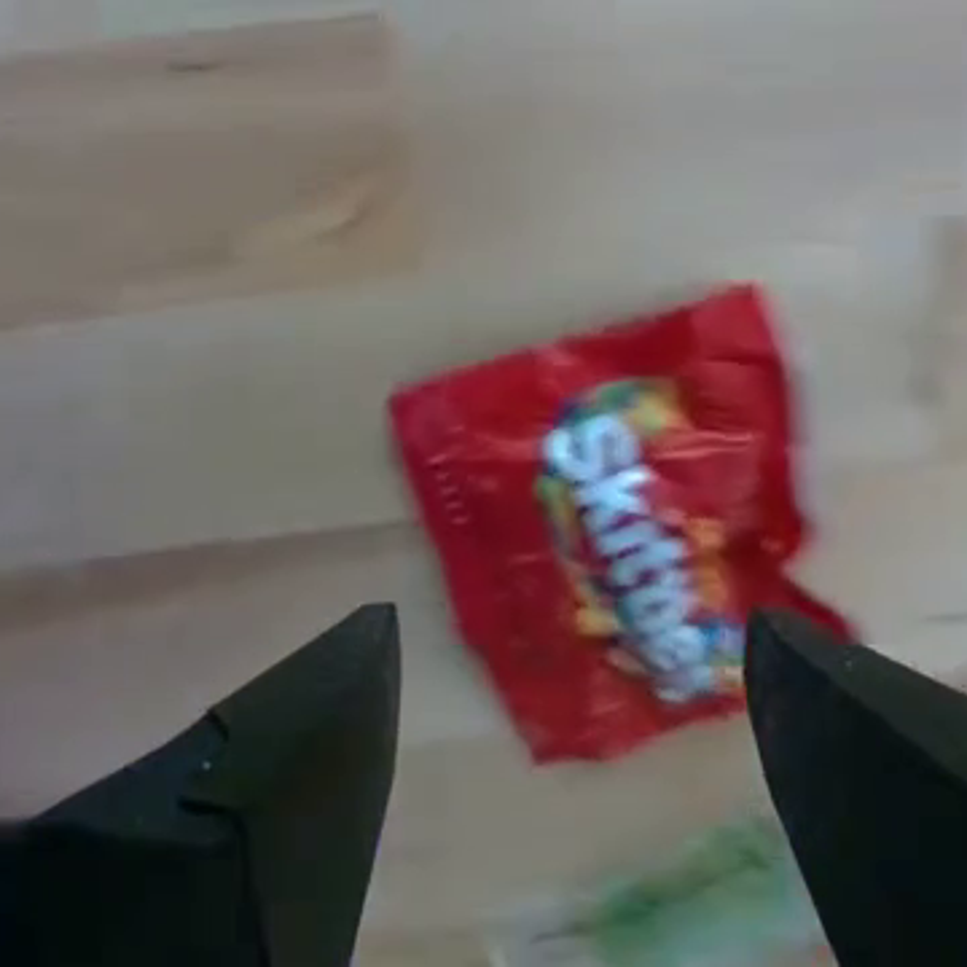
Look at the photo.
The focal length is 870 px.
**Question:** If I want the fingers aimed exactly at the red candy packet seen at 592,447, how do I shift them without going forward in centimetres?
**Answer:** right: 0.6, then up: 1.1

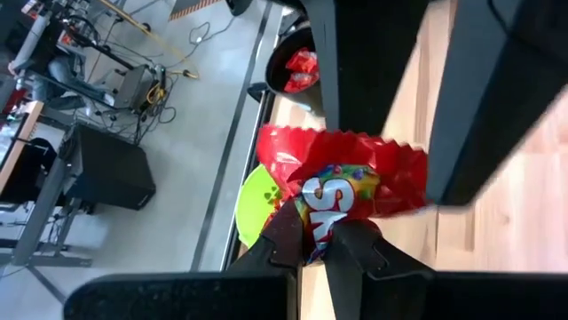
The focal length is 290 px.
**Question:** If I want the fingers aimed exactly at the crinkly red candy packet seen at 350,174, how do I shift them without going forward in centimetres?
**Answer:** right: 1.0, then up: 2.0

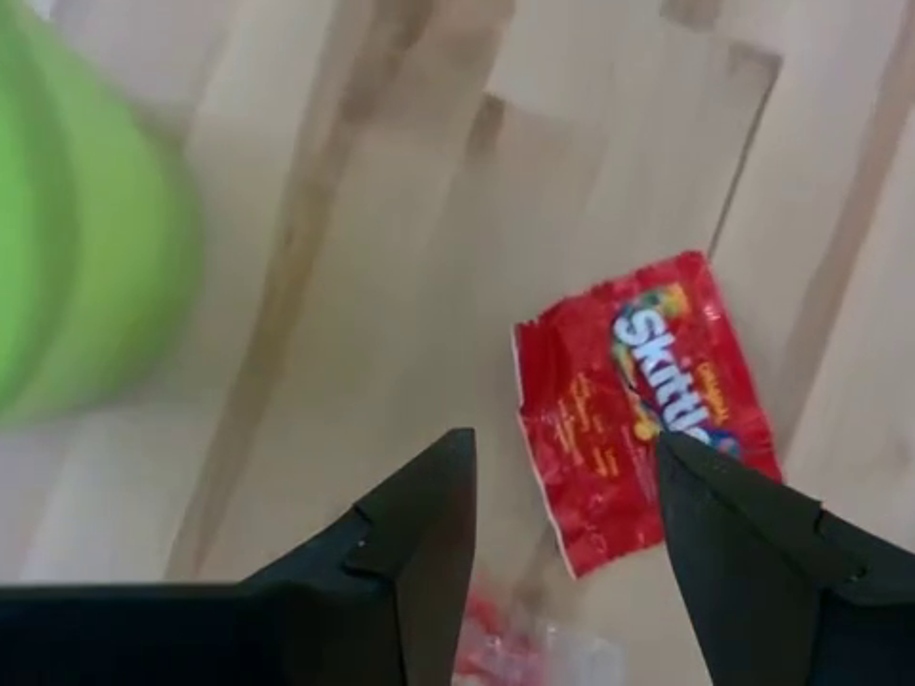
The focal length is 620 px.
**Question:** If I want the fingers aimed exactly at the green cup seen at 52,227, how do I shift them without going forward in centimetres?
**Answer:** left: 9.9, then up: 3.7

